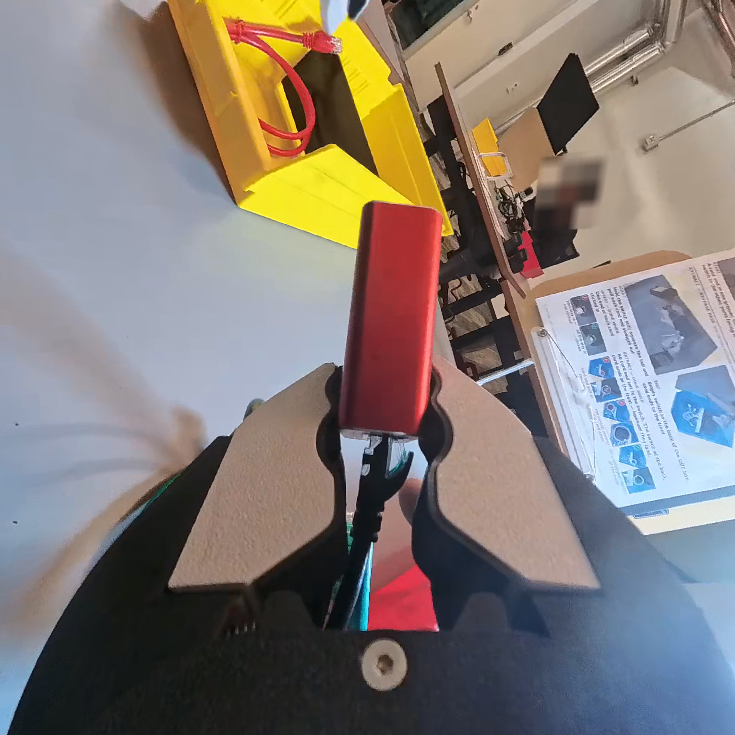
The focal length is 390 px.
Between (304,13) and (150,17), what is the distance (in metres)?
0.148

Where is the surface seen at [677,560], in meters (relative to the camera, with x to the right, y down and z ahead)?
(2.784, 1.731, 3.218)

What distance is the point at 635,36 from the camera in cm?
416.7

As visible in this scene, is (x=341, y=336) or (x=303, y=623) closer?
(x=303, y=623)

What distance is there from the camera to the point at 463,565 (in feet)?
0.213

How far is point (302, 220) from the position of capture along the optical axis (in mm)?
378

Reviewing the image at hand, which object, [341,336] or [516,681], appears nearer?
[516,681]

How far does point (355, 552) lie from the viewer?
0.343 feet

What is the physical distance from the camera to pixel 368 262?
103 millimetres

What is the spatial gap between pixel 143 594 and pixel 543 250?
281.8 cm

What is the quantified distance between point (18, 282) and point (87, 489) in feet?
0.327

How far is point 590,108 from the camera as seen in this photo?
1.660 metres

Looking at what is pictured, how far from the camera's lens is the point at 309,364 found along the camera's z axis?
1.123 ft

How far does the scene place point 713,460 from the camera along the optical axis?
431 millimetres

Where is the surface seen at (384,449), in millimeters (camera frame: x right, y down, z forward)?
(5, 23, 107)

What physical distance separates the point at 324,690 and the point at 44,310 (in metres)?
0.217

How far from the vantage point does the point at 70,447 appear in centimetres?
17.9

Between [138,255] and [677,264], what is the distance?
1.979ft

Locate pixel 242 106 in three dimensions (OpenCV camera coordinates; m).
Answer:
(-0.089, -0.187, 0.299)

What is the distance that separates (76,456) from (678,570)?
3.981 metres
